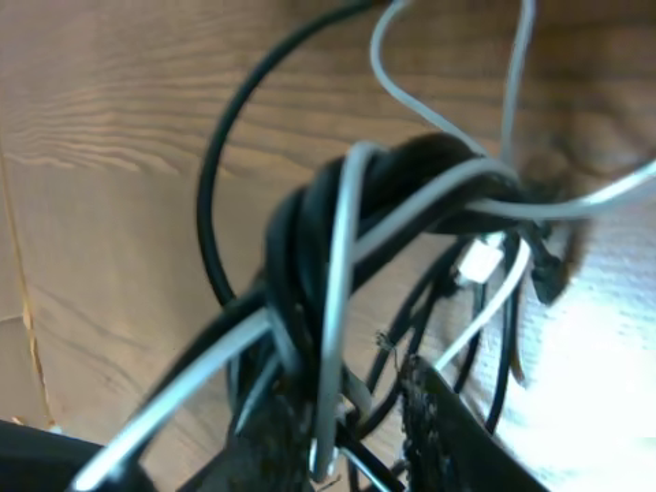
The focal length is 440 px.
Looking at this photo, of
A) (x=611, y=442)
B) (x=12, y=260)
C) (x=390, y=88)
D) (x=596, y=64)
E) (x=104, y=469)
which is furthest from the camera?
(x=12, y=260)

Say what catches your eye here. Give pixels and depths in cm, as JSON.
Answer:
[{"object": "black knot", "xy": [321, 205], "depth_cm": 8.5}, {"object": "white plug", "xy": [480, 260], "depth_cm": 18.4}]

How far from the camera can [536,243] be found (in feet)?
0.56

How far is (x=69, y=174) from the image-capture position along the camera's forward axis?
20.41 inches

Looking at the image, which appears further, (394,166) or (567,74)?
(567,74)

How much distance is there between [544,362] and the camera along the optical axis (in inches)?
7.35

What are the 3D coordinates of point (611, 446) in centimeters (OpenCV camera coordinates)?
(11.5, 8.1, 17.4)

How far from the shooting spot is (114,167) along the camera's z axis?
435 mm

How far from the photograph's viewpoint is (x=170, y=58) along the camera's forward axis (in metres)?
0.34

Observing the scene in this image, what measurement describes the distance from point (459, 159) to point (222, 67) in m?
0.24

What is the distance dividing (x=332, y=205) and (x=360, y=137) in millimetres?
153

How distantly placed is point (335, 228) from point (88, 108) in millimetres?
460

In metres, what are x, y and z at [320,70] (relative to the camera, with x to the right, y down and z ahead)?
(-0.004, -0.095, 0.240)

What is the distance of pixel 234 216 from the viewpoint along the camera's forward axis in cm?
31.8

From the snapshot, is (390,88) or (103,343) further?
(103,343)

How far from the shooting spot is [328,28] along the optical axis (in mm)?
231

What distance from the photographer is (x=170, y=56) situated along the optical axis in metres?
0.34

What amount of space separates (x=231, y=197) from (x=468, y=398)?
201mm
